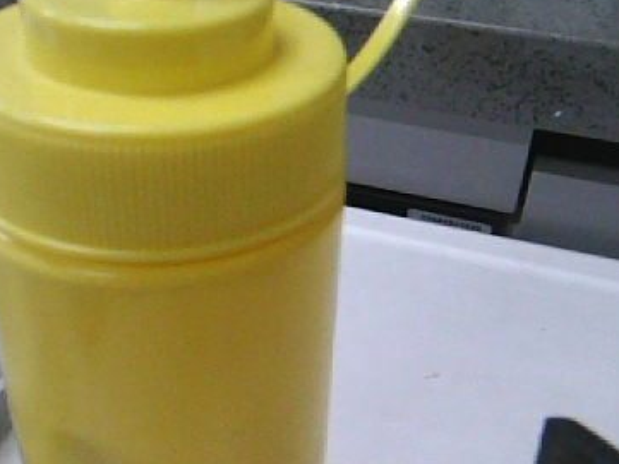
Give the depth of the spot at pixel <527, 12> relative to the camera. 352 millimeters.
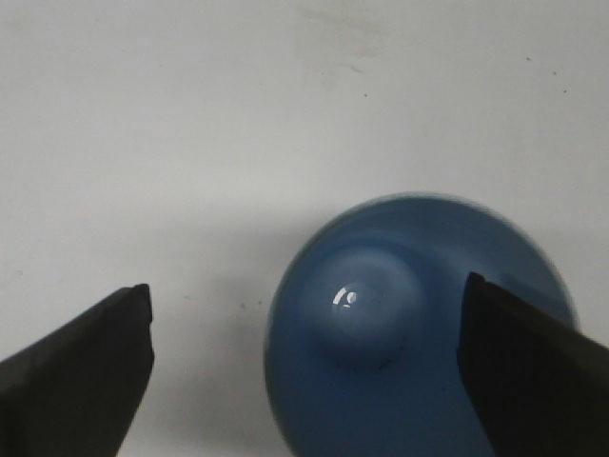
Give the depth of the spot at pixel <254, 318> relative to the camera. 188 millimeters.
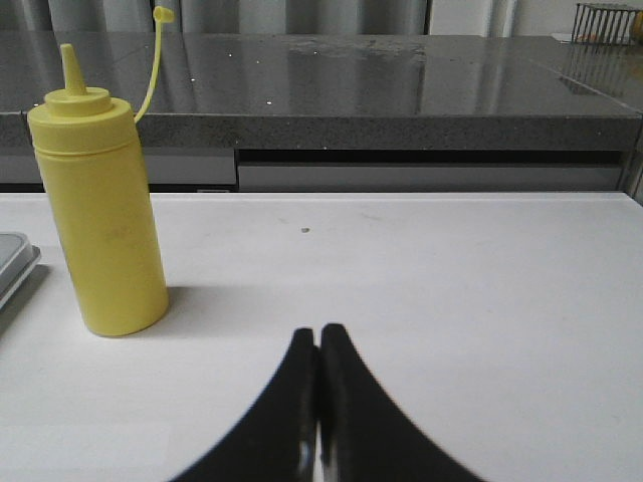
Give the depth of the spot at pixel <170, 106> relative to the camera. 570 millimeters.
